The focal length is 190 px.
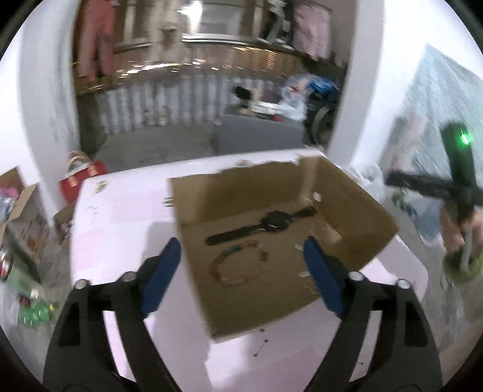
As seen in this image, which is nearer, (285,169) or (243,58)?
(285,169)

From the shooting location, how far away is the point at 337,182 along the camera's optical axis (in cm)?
31.7

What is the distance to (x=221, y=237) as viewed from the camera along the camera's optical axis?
307mm

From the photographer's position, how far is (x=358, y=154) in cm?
116.5

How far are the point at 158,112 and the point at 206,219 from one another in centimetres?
195.9

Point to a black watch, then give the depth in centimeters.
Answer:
(268, 226), 32.3 centimeters

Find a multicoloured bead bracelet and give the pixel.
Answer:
(235, 268)

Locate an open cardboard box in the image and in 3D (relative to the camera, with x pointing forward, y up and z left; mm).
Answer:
(357, 208), at (280, -23, -202)

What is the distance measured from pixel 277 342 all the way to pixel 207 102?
218.4 cm

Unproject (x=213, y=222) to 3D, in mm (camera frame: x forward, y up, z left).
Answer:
(330, -49, 51)

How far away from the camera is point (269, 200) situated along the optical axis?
0.36 metres

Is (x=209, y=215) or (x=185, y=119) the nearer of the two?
(x=209, y=215)

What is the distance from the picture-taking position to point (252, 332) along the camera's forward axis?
0.19 m

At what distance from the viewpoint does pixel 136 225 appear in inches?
12.18

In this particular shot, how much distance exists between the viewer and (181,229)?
31.1 cm

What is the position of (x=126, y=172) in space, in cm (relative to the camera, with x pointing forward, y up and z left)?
(43.2, 6.2, 31.2)

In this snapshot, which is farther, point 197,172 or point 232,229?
point 197,172

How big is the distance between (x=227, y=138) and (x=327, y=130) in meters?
1.04

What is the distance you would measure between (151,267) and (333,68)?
2177mm

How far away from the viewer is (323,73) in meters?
1.58
